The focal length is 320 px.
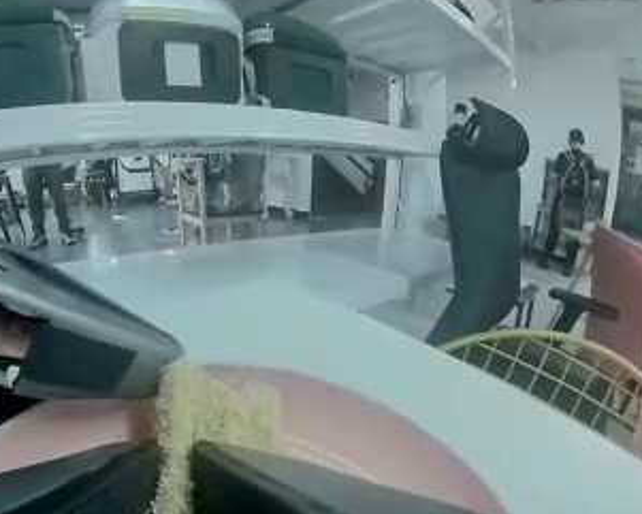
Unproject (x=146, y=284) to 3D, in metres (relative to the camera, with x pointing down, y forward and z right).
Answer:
(0.069, 0.739, -0.438)

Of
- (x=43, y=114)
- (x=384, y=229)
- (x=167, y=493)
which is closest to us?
(x=167, y=493)

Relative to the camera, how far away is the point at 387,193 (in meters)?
1.923

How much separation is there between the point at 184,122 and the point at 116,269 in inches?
24.34

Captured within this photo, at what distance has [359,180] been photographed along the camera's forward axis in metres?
4.663

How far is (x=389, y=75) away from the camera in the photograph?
5.505ft

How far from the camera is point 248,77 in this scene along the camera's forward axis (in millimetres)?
644

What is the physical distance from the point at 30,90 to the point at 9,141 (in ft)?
0.478

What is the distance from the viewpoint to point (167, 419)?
0.095m

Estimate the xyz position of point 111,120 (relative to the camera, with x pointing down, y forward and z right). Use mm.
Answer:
(-191, 347, -256)

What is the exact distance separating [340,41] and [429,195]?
91.9cm

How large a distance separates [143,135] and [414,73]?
1.673 meters

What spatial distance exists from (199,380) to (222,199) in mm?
1475

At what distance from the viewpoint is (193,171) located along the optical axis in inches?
53.32

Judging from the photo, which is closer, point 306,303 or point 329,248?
point 306,303

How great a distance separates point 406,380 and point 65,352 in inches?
11.46

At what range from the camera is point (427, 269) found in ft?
3.738

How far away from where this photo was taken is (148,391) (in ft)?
0.352

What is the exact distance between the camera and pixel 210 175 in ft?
4.570

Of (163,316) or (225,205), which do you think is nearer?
(163,316)

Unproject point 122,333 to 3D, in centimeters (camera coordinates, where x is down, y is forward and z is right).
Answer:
(2.8, 9.7, -6.8)

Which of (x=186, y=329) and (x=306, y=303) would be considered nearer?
(x=186, y=329)

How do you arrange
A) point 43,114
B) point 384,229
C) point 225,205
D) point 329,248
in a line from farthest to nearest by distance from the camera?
point 384,229 > point 225,205 > point 329,248 > point 43,114
